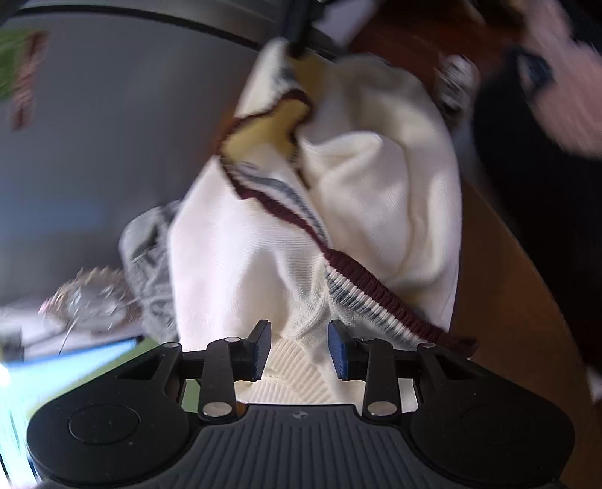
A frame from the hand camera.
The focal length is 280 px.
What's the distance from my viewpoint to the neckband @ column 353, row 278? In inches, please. Looks like 5.2 in.
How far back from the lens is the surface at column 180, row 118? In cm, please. Its depth is about 30.3 cm.
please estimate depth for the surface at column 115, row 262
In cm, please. Close to 43.1 cm.
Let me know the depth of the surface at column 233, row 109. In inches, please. Around 13.2 in.
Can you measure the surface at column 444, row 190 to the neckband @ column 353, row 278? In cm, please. About 6.9 cm, straight-line.
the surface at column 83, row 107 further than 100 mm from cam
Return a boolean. true
